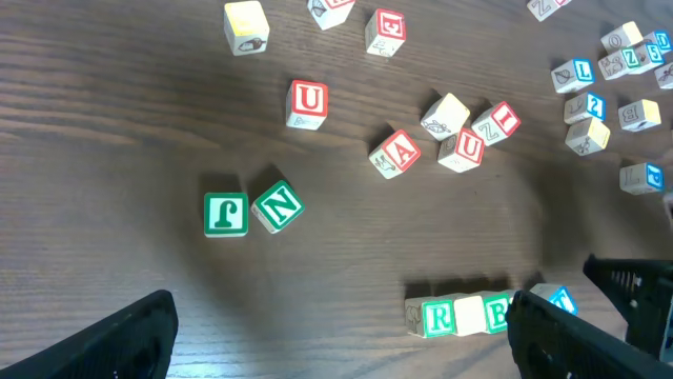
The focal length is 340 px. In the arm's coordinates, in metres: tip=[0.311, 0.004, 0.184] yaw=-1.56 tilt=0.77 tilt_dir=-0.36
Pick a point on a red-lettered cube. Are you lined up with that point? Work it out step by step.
Red-lettered cube: pixel (307, 99)
Where the gripper would land if lowered vertically: (257, 287)
Offset right in the picture ≈ 0.028 m
Offset up in the picture ≈ 0.153 m
Picture right, in the arm's axes = (cos(yaw), sin(yaw)) = (cos(-1.56), sin(-1.56)) = (0.011, -1.000)
Picture up, in the arm's axes = (-sin(yaw), cos(yaw)) = (1.000, 0.011)
Move = offset right · picture right + offset up · picture up = 0.028 · (0.011, -1.000) + 0.153 · (1.000, 0.011) = (0.153, -0.026) m
New position = tip + move = (0.311, 0.004) + (0.153, -0.026) = (0.464, -0.022) m
Length of the move = √(0.153² + (-0.026)²) = 0.155 m
Lined up (within 0.02 m)? 0.155 ≥ 0.02, so no
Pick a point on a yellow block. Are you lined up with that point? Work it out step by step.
Yellow block: pixel (242, 21)
Where the gripper would land if lowered vertically: (257, 287)
Offset right in the picture ≈ -0.031 m
Offset up in the picture ≈ 0.212 m
Picture right, in the arm's axes = (cos(yaw), sin(yaw)) = (cos(-1.56), sin(-1.56)) = (0.011, -1.000)
Picture up, in the arm's axes = (-sin(yaw), cos(yaw)) = (1.000, 0.011)
Move = offset right · picture right + offset up · picture up = -0.031 · (0.011, -1.000) + 0.212 · (1.000, 0.011) = (0.212, 0.033) m
New position = tip + move = (0.311, 0.004) + (0.212, 0.033) = (0.523, 0.037) m
Length of the move = √(0.212² + 0.033²) = 0.215 m
Lined up (within 0.02 m)? 0.215 ≥ 0.02, so no
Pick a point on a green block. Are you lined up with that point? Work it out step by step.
Green block: pixel (225, 205)
Where the gripper would land if lowered vertically: (257, 287)
Offset right in the picture ≈ -0.030 m
Offset up in the picture ≈ 0.058 m
Picture right, in the arm's axes = (cos(yaw), sin(yaw)) = (cos(-1.56), sin(-1.56)) = (0.011, -1.000)
Picture up, in the arm's axes = (-sin(yaw), cos(yaw)) = (1.000, 0.011)
Move = offset right · picture right + offset up · picture up = -0.030 · (0.011, -1.000) + 0.058 · (1.000, 0.011) = (0.058, 0.031) m
New position = tip + move = (0.311, 0.004) + (0.058, 0.031) = (0.369, 0.035) m
Length of the move = √(0.058² + 0.031²) = 0.066 m
Lined up (within 0.02 m)? 0.066 ≥ 0.02, so no
